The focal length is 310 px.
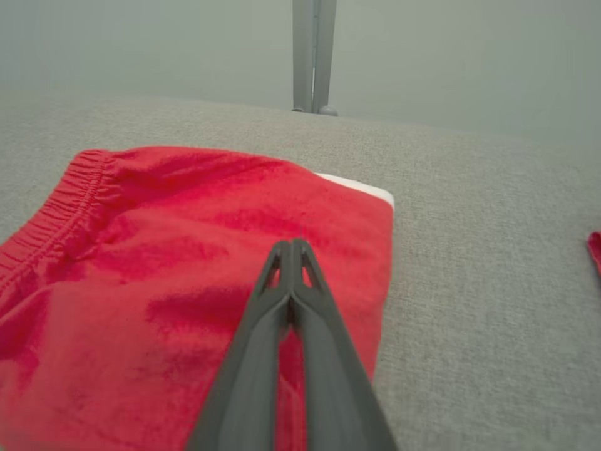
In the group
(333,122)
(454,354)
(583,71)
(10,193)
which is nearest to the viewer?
(454,354)

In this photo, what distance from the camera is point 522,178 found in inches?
9.50

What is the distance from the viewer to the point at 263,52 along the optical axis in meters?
0.539

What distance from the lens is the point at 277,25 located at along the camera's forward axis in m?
0.505

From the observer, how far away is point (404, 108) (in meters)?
0.569

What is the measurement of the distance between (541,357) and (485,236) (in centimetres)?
7.4

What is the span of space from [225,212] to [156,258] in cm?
4.3

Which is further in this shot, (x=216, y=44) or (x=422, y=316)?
(x=216, y=44)

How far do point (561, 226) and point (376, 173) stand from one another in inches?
4.81

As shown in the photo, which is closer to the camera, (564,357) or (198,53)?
(564,357)

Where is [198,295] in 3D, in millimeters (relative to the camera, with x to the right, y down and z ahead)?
(-43, 30, 127)

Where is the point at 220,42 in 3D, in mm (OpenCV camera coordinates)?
(-145, -329, 538)

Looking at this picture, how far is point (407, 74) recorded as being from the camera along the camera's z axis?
1.733 feet

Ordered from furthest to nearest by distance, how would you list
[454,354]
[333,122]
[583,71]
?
[583,71] → [333,122] → [454,354]

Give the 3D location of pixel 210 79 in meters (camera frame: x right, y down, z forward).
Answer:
(-0.178, -0.287, 0.591)

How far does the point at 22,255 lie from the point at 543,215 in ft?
1.009

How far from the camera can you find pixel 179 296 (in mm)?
127

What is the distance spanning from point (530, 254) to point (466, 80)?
43.8 centimetres

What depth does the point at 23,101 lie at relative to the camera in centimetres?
32.4

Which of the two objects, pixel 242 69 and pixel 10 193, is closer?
pixel 10 193

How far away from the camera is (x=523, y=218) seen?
0.678 feet

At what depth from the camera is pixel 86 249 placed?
0.157m

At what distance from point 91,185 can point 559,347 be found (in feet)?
0.823
